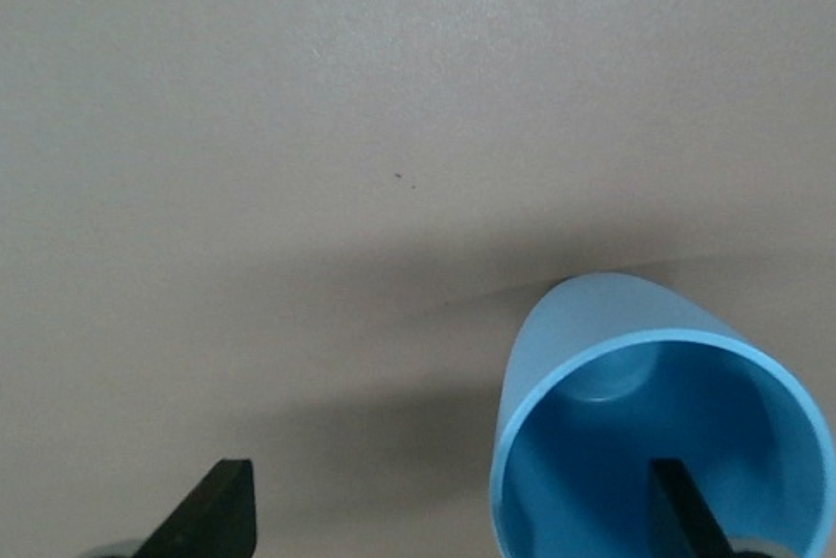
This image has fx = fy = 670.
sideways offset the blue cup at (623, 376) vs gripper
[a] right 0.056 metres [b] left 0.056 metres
a
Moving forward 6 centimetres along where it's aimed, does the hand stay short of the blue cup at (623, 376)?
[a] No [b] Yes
b
